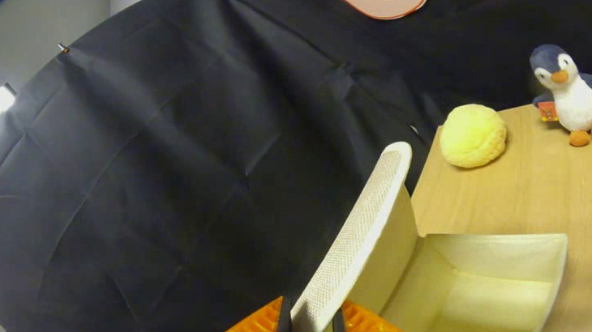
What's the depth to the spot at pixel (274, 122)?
roughly 871 mm
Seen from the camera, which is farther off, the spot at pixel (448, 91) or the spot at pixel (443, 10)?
the spot at pixel (448, 91)
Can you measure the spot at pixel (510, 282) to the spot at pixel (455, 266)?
roughly 102 mm
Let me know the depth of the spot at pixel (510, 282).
roughly 262 mm
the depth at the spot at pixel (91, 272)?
roughly 552 mm
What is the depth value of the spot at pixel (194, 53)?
roughly 833 mm
